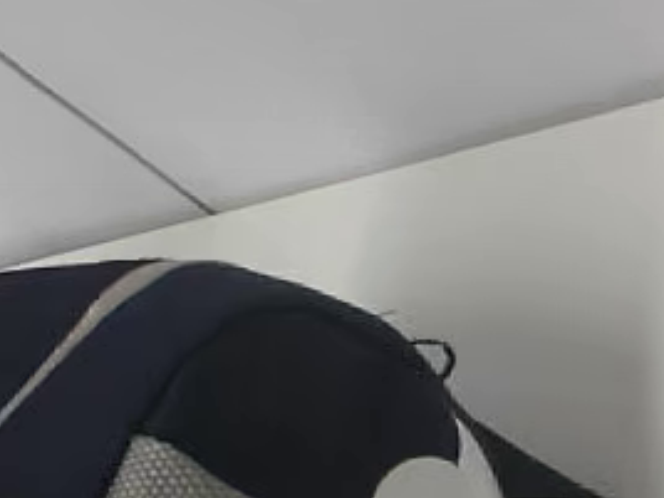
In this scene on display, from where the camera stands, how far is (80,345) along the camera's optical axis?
0.958ft

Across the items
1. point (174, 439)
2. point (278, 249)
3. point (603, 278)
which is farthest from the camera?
point (278, 249)

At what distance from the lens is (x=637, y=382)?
0.426 m

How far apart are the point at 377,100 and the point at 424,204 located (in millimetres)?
51

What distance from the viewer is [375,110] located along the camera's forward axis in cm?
53.3

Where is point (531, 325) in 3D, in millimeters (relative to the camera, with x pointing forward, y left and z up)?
(469, -77, -30)

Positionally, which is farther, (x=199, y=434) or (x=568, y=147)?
(x=568, y=147)

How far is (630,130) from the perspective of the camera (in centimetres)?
48.3

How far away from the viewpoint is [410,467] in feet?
0.995

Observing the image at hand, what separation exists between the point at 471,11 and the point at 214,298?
0.219 meters

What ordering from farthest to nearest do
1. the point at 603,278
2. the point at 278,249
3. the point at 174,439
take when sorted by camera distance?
the point at 278,249, the point at 603,278, the point at 174,439

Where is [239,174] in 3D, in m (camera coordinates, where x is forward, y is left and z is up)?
(0.608, 0.046, 0.037)

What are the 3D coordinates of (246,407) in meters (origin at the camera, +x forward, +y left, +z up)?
(0.267, 0.019, -0.035)

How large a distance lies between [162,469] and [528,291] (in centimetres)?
25.5

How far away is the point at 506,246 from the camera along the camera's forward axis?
0.496 metres

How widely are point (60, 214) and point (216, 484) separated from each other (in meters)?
0.472

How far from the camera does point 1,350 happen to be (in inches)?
12.12

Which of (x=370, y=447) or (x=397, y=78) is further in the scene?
(x=397, y=78)

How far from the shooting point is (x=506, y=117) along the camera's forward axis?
516 millimetres

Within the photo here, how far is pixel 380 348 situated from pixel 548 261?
0.184 metres

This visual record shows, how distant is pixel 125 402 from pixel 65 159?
39.2 cm

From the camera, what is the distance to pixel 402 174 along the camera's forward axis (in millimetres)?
557
